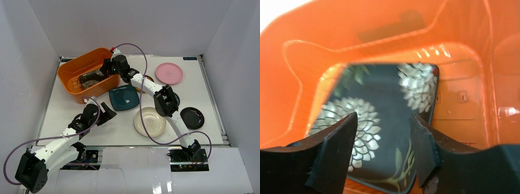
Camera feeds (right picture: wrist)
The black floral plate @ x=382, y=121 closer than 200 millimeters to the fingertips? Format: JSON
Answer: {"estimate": true}
